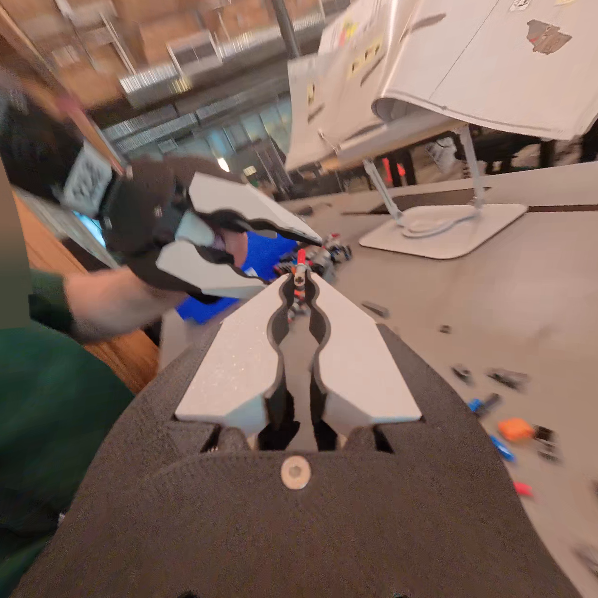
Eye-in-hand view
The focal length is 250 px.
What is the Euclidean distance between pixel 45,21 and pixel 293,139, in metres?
4.85 meters or so.
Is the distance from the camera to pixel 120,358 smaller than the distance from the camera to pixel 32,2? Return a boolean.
true
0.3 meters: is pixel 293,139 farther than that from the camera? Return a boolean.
true
